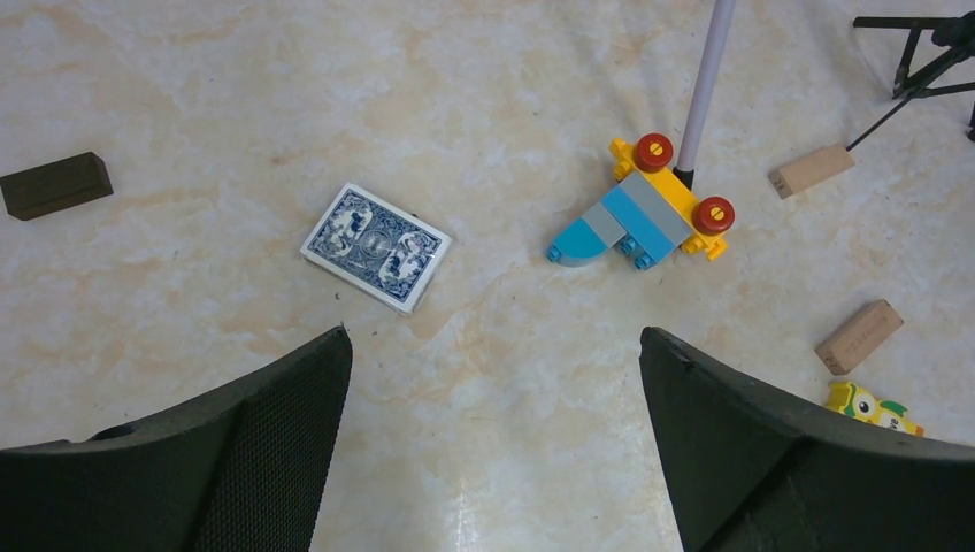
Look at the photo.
What is the Euclidean distance from the gripper fingertips to the dark brown block at column 66, row 183 (inches)? -> About 14.6 in from the dark brown block at column 66, row 183.
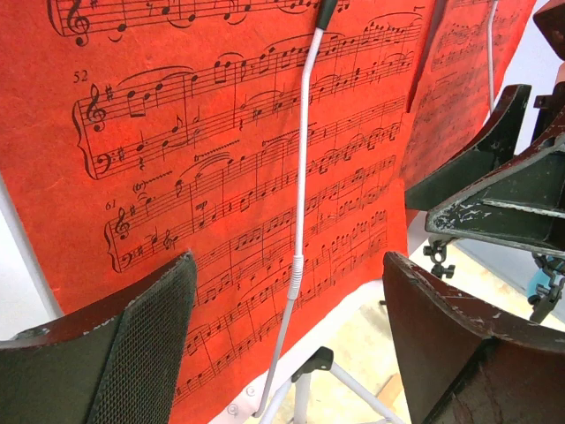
What is the Euclidean distance from the gripper fingertips to the silver leg at column 336, row 370 (inches)? -> About 14.4 in from the silver leg at column 336, row 370.
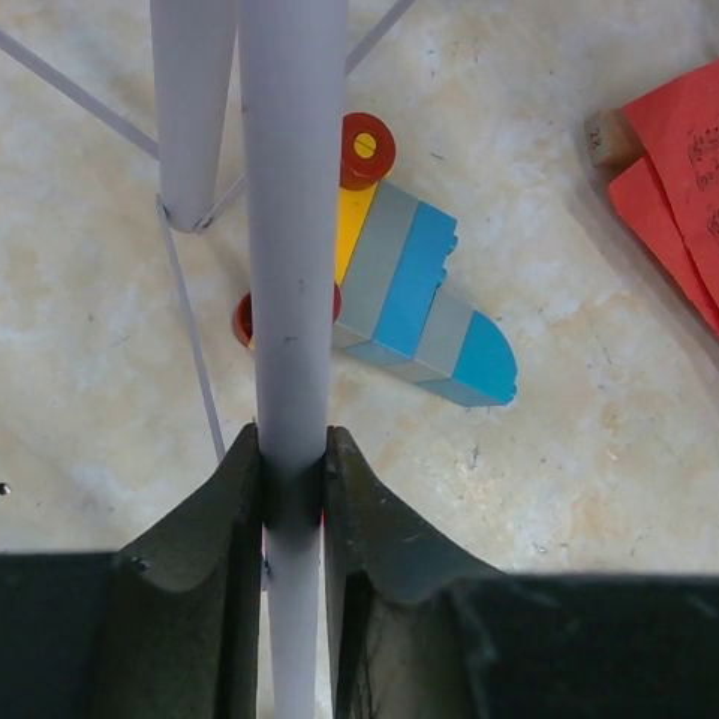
What is the Euclidean distance from the gripper fingertips to the silver leg at column 186, row 143 (inches)? -> About 4.0 in from the silver leg at column 186, row 143.
